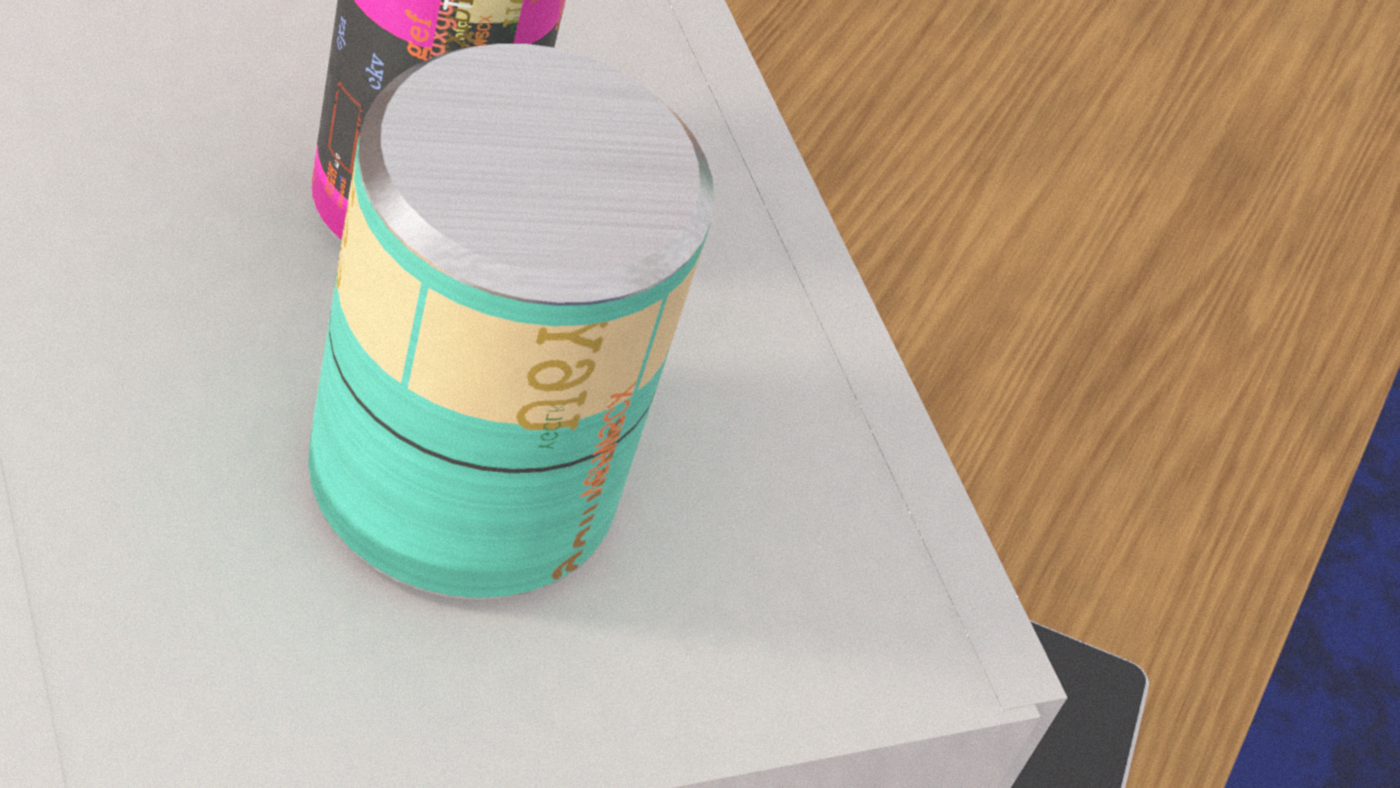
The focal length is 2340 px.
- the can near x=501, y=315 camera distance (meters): 0.46
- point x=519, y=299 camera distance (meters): 0.46
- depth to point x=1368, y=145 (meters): 1.29
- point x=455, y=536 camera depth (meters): 0.51
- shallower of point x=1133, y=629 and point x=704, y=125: point x=704, y=125
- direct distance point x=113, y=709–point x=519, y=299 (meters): 0.13
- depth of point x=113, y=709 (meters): 0.50
